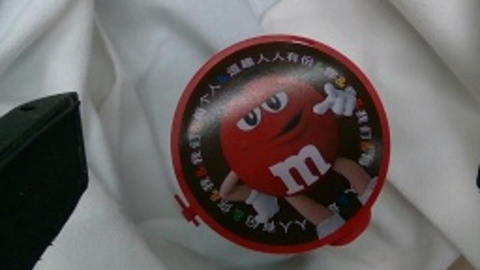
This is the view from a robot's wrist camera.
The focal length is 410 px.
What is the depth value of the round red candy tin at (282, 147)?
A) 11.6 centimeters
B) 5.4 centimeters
A

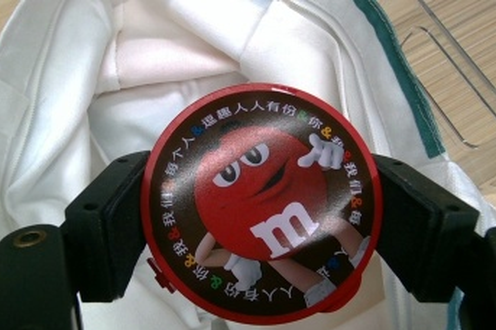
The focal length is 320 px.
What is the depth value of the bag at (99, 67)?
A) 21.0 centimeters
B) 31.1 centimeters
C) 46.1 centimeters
A

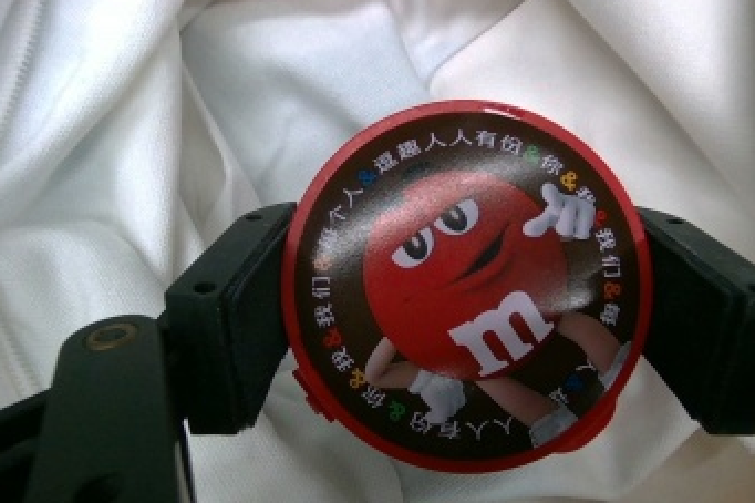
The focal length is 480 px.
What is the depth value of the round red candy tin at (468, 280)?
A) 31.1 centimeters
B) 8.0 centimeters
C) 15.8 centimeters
B

